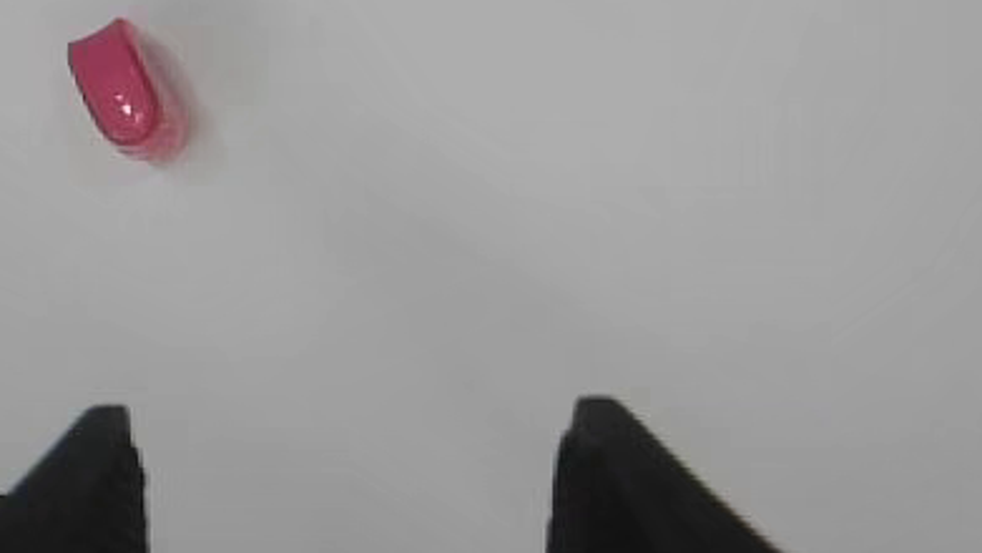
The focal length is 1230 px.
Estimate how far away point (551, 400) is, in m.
0.353
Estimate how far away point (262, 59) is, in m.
0.364
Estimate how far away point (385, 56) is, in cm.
36.2
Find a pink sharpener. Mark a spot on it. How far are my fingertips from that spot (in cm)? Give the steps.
Where the fingertips would meet: pixel (342, 438), depth ≈ 12.1 cm
Pink sharpener: pixel (129, 94), depth ≈ 32.9 cm
Forward = object depth - fingertip depth = 32.9 - 12.1 = 20.8 cm
Right of the fingertips ≈ -5.9 cm
Down from the fingertips ≈ -4.8 cm
Total distance = sqrt(forward^2 + right^2 + down^2) = sqrt(20.8^2 + (-5.9)^2 + (-4.8)^2) = 22.1 cm
